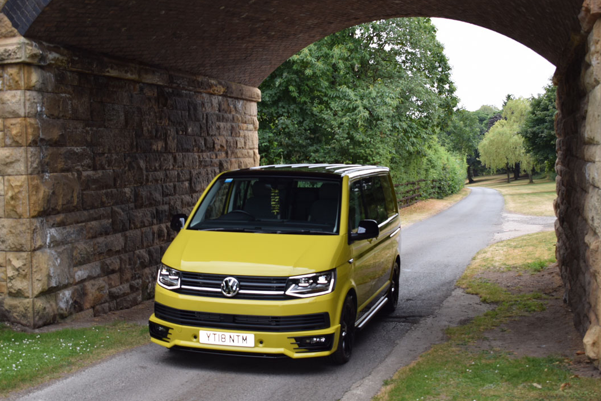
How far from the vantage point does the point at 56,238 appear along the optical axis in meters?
7.98

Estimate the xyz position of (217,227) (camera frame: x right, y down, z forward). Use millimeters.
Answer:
(-881, 291, 6852)

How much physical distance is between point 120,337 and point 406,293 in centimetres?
491

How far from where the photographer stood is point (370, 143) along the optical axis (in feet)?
77.6

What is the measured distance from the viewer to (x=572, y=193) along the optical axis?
8.29m

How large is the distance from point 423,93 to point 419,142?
263 centimetres

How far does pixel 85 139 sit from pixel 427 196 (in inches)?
1206

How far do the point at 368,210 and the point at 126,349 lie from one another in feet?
10.5

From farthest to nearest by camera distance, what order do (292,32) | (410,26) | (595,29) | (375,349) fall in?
1. (410,26)
2. (292,32)
3. (375,349)
4. (595,29)

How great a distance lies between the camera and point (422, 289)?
427 inches

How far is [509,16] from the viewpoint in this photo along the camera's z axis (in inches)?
357

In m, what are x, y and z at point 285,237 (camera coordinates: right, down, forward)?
(-0.15, 0.37, 6.51)

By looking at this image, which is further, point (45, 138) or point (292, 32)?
point (292, 32)

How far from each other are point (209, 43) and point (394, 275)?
483 cm

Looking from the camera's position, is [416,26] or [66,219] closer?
[66,219]

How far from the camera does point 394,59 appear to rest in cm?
2614

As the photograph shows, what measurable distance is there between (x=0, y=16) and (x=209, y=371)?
4.84 meters

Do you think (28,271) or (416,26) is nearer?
(28,271)

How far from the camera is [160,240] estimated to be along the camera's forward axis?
34.0 feet

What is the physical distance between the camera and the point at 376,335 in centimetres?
778

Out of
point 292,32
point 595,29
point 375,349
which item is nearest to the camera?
point 595,29

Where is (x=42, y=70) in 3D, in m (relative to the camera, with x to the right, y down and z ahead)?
(-3.09, -1.56, 7.74)

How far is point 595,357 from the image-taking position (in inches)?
226
